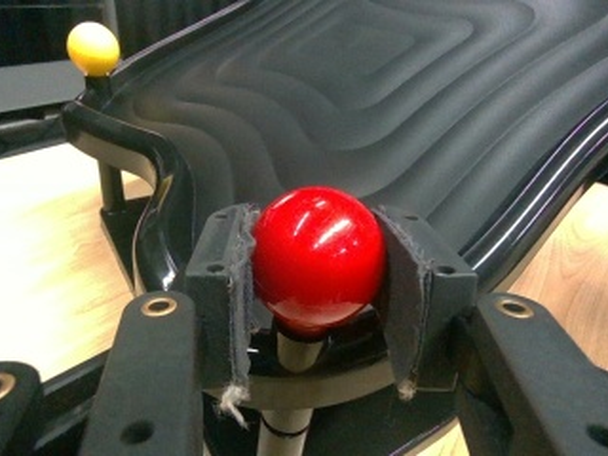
| the surface at (536, 358) vs the red ball @ (318, 259) closest | The surface at (536, 358) |
| the surface at (73, 280) camera range | 27.0 cm |
| the surface at (567, 282) → the red ball @ (318, 259) length | 33.1 cm |
| farther from camera (the surface at (25, 234) vs the surface at (255, 84)) | The surface at (25, 234) |
| closest to lens, the surface at (567, 282) or the surface at (56, 154) | The surface at (567, 282) |
| the surface at (42, 200) distance to camera | 34.3 cm |
